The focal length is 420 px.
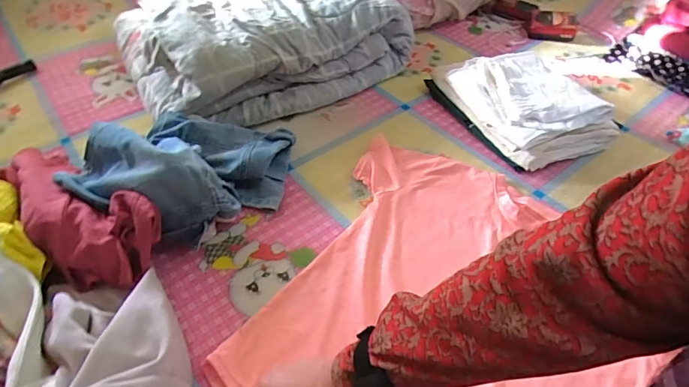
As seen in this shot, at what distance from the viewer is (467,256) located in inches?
25.54

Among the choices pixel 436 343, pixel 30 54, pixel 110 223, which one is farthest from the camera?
pixel 30 54

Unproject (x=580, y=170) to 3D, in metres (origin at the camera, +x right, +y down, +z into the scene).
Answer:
(0.448, -0.043, 0.801)

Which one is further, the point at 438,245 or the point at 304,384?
the point at 438,245

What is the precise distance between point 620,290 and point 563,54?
1029 mm

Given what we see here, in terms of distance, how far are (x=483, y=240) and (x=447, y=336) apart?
375mm

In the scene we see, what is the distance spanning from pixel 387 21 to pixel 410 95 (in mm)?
168

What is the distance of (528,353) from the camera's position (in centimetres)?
29.2

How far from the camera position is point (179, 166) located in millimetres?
613

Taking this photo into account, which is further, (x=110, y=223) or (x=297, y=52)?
(x=297, y=52)

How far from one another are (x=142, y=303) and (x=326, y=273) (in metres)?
0.245

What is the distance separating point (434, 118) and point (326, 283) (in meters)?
0.462

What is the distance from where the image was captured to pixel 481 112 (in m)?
0.839

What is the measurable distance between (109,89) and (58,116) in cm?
12.6

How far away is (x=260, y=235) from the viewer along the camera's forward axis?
685 mm

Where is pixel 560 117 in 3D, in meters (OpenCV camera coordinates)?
(0.405, -0.143, 0.792)

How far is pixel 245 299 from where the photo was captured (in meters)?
0.608

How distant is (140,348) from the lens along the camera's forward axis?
47.9cm

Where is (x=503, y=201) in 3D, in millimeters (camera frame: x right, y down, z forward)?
(273, 14, 726)

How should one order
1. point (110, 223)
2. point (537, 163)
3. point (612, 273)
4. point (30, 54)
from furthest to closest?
point (30, 54)
point (537, 163)
point (110, 223)
point (612, 273)

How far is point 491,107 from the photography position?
2.718 ft

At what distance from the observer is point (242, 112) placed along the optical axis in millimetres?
866

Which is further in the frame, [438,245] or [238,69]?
[238,69]
